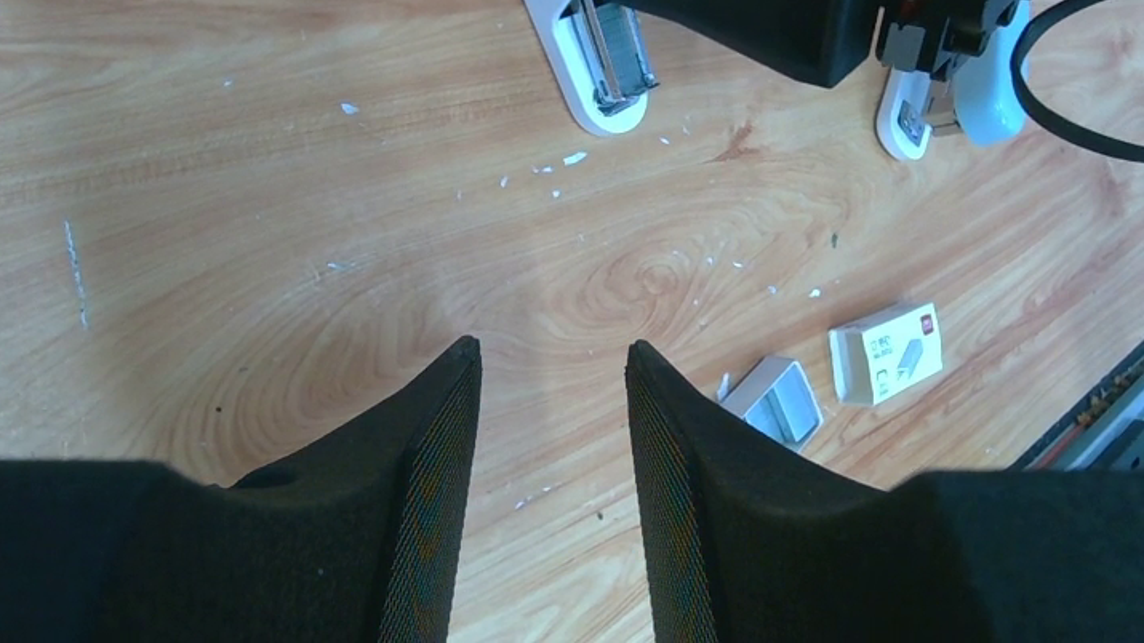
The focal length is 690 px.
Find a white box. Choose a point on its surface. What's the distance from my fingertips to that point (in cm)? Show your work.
Where the fingertips would meet: pixel (551, 352), depth ≈ 14.9 cm
White box: pixel (888, 346), depth ≈ 27.6 cm
Forward = object depth − fingertip depth = 27.6 − 14.9 = 12.7 cm
Right of the fingertips ≈ 13.5 cm
Down from the fingertips ≈ 1.4 cm
Total distance = √(forward² + right² + down²) = √(12.7² + 13.5² + 1.4²) = 18.6 cm
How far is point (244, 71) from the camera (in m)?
0.161
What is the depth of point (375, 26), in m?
0.179
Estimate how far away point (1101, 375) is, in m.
0.439
